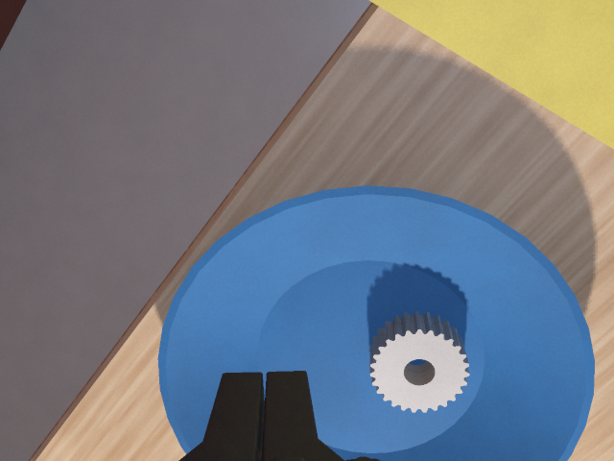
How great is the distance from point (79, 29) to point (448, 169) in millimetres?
770

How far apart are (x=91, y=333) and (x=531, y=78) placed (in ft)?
3.15

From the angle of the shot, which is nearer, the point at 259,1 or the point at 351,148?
the point at 351,148

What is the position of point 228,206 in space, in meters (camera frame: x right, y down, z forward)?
(-0.029, -0.009, 0.232)

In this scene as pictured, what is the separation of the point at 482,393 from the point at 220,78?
0.70m

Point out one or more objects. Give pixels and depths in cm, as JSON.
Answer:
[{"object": "plate", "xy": [356, 281], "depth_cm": 23.5}, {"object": "gear", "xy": [424, 376], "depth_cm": 23.8}]

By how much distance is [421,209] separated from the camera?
205 millimetres

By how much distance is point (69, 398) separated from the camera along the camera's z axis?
108.7 centimetres

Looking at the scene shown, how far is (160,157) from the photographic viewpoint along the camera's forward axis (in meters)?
0.91

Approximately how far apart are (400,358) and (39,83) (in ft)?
2.67

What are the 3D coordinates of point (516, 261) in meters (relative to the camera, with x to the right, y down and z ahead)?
(0.071, 0.011, 0.210)

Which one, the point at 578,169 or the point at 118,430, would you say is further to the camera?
the point at 118,430

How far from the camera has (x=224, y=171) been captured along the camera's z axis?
908 millimetres

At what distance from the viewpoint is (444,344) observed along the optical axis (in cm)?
22.6

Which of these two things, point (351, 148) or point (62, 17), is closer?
point (351, 148)

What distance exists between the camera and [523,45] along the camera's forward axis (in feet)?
0.66

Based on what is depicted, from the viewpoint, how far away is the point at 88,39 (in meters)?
0.85

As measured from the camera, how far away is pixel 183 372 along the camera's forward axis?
0.24 metres
